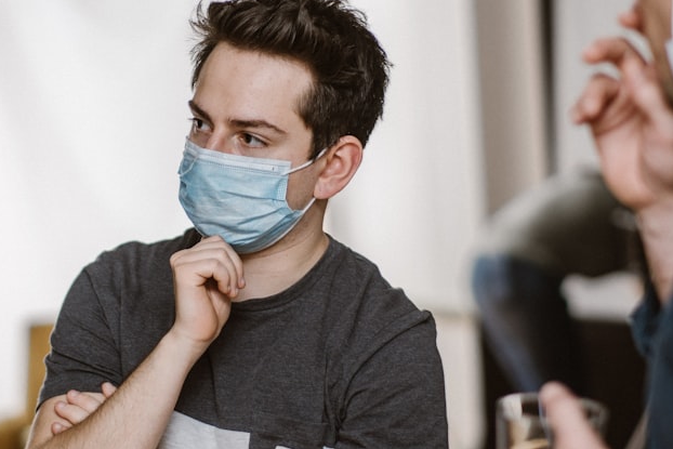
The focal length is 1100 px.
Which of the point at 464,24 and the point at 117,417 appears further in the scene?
the point at 464,24

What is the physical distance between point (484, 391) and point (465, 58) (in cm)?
144

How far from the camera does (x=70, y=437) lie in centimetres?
160

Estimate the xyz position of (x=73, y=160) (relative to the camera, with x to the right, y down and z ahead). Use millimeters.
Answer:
(-1102, -267, 4546)

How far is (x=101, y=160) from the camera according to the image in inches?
179

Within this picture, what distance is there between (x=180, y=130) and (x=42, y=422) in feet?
9.48

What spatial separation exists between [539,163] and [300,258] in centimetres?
326

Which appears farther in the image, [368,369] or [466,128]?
[466,128]

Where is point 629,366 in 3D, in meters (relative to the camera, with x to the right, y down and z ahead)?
(1.19, 0.58, 4.60)

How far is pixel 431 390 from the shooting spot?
1673 mm

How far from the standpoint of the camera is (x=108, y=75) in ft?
14.7

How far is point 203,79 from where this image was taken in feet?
5.84

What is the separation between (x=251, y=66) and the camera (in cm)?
175

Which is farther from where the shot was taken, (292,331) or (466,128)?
(466,128)

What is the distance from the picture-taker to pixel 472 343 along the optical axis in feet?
15.9

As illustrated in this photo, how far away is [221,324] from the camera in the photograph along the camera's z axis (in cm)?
163

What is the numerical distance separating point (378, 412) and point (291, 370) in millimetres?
151

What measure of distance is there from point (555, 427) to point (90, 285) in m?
0.88

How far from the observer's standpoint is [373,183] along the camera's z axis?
4.68m

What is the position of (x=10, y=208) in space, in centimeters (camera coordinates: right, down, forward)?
(-138, -7, 458)

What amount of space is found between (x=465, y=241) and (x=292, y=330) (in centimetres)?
314
